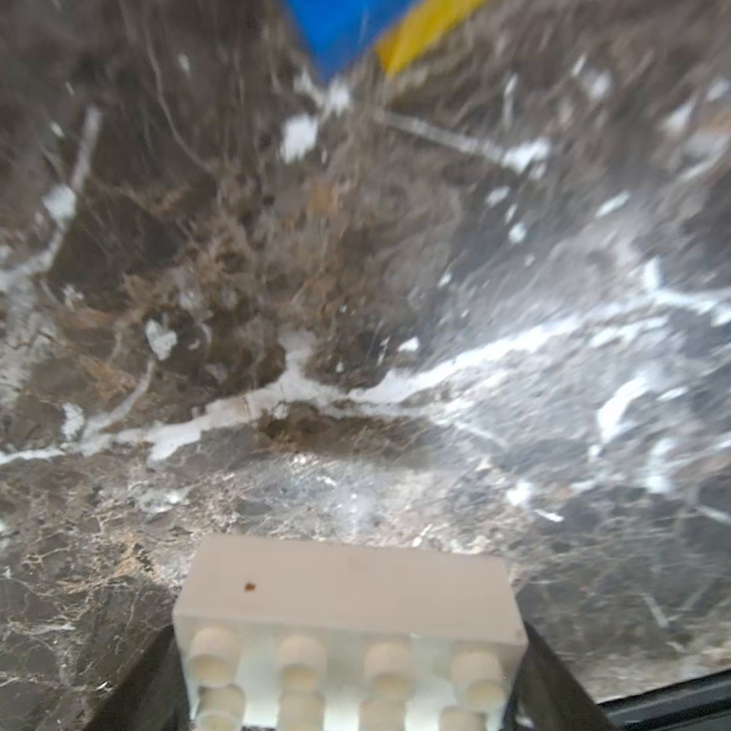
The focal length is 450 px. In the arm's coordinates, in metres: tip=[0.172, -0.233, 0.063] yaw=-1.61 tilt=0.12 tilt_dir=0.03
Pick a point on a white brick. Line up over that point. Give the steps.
White brick: at (346, 602)
Spot straight below the gripper: (343, 650)
Gap right in the image ≈ 0.001 m
Gap up in the image ≈ 0.017 m
Image right, in the arm's axes = (cos(yaw), sin(yaw)) = (cos(-1.61), sin(-1.61)) = (-0.039, -0.999)
Image up, in the arm's axes = (-sin(yaw), cos(yaw)) = (0.999, -0.039)
Move = gap right * image right + gap up * image up = 0.001 * (-0.039, -0.999) + 0.017 * (0.999, -0.039) = (0.017, -0.002) m
Goal = tip + move = (0.172, -0.233) + (0.017, -0.002) = (0.189, -0.235) m
Distance to move = sqrt(0.017^2 + (-0.002)^2) = 0.017 m
Lined up already (within 0.02 m)? 0.017 < 0.02, so yes
